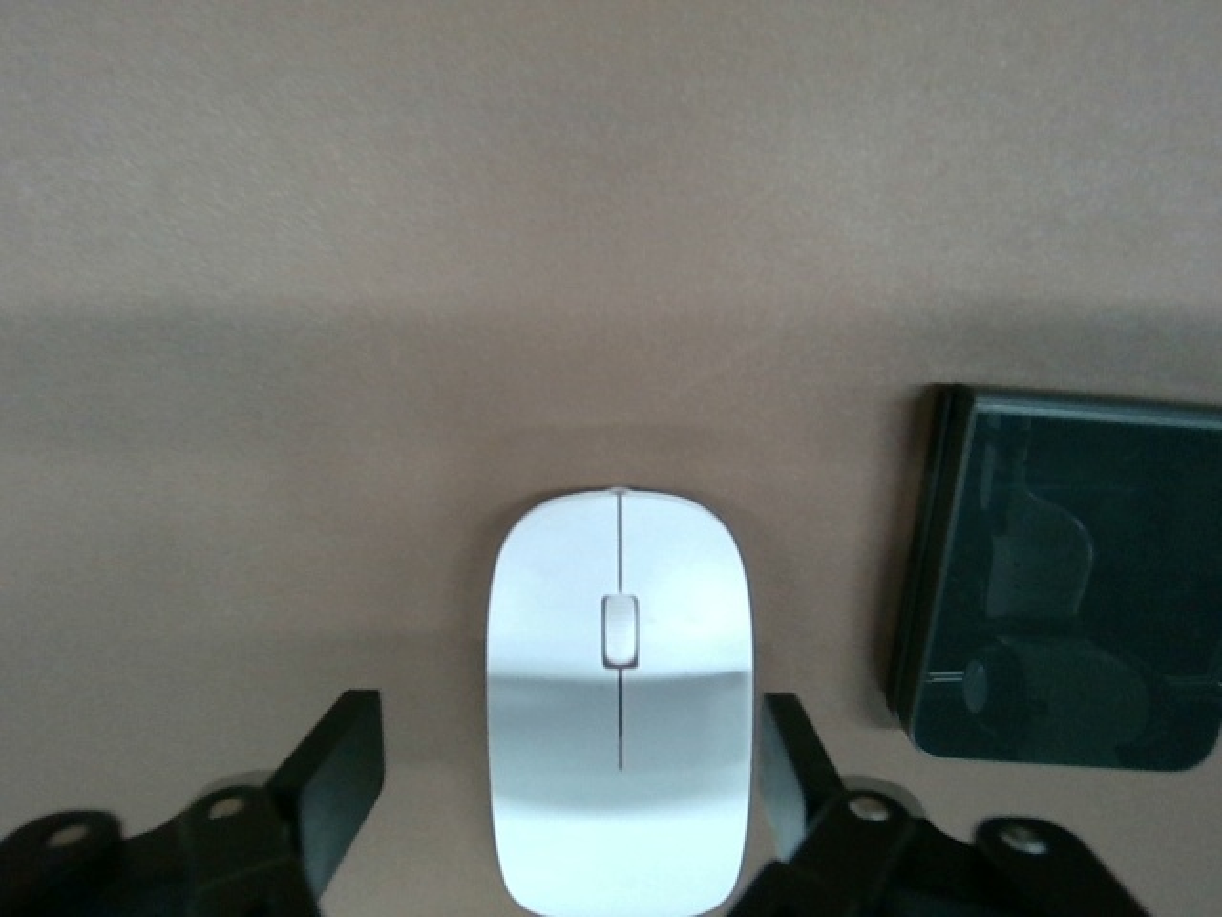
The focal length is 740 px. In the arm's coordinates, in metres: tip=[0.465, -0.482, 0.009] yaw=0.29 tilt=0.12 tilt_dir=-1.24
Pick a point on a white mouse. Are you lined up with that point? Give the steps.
White mouse: pixel (615, 698)
Going straight down, the gripper lands at: (570, 746)
Error right in the image ≈ 0.010 m
Error up in the image ≈ 0.017 m
Image right, in the arm's axes = (cos(yaw), sin(yaw)) = (cos(0.29), sin(0.29)) = (0.958, 0.286)
Image up, in the arm's axes = (-sin(yaw), cos(yaw)) = (-0.286, 0.958)
Move = error right × image right + error up × image up = 0.010 × (0.958, 0.286) + 0.017 × (-0.286, 0.958) = (0.005, 0.019) m
Target = tip + move = (0.465, -0.482) + (0.005, 0.019) = (0.470, -0.463) m
Distance to move = √(0.005² + 0.019²) = 0.01965 m
Lined up (within 0.02 m)? 0.01965 < 0.02, so yes
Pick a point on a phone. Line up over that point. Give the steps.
Phone: pixel (1060, 575)
Going straight down, the gripper lands at: (570, 746)
Error right in the image ≈ 0.103 m
Error up in the image ≈ 0.039 m
Image right, in the arm's axes = (cos(yaw), sin(yaw)) = (cos(0.29), sin(0.29)) = (0.958, 0.286)
Image up, in the arm's axes = (-sin(yaw), cos(yaw)) = (-0.286, 0.958)
Move = error right × image right + error up × image up = 0.103 × (0.958, 0.286) + 0.039 × (-0.286, 0.958) = (0.088, 0.067) m
Target = tip + move = (0.465, -0.482) + (0.088, 0.067) = (0.553, -0.415) m
Distance to move = √(0.088² + 0.067²) = 0.111 m
Already lined up (within 0.02 m)? 0.111 ≥ 0.02, so no
